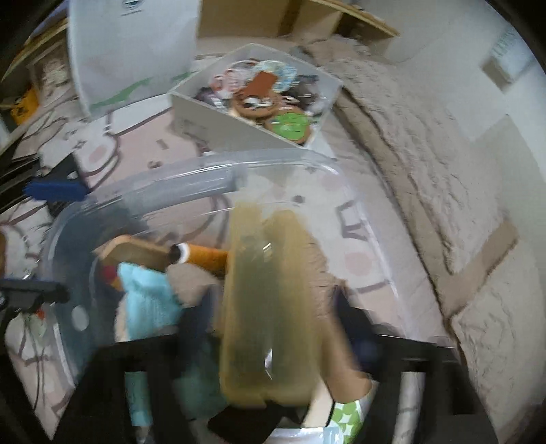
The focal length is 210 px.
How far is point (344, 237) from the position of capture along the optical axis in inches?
14.98

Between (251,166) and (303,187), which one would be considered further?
(303,187)

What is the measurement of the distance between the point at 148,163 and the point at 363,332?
0.42 m

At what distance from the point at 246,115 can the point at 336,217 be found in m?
0.26

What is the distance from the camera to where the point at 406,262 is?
0.41 m

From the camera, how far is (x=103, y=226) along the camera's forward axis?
12.6cm

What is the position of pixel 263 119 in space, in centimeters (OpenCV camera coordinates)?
(-2.3, -22.3, 36.1)

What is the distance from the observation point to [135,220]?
145 mm

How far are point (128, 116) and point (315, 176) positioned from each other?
1.490 feet

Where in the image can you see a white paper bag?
(133, 51)

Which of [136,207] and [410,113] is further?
[410,113]

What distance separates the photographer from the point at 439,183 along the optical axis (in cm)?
38.2

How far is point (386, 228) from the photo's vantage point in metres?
0.42

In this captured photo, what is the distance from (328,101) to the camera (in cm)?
41.4

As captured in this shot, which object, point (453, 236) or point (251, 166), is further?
point (453, 236)

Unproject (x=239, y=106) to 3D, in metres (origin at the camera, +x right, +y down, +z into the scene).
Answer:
(-0.067, -0.244, 0.343)

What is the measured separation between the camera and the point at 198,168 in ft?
0.46

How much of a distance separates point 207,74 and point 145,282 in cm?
41.3
